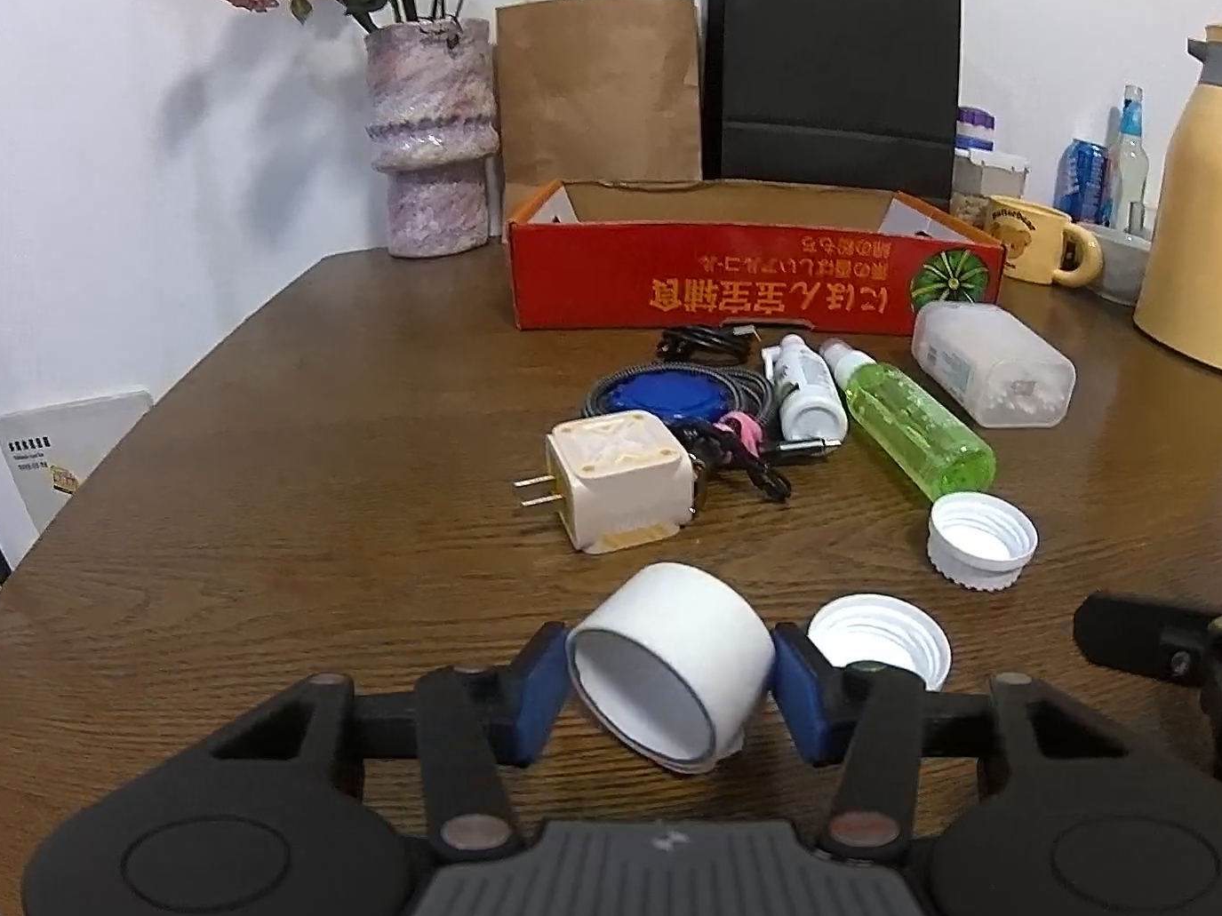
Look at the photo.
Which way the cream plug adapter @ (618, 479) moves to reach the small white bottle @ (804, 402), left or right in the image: right.
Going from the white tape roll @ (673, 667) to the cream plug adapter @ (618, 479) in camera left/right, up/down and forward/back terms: 1 inch to the left, 1 inch up and 4 inches forward.
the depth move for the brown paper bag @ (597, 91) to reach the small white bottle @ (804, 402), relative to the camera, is closer
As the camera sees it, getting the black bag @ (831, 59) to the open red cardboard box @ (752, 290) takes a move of 4 inches to the left, 11 inches down and 5 inches back.
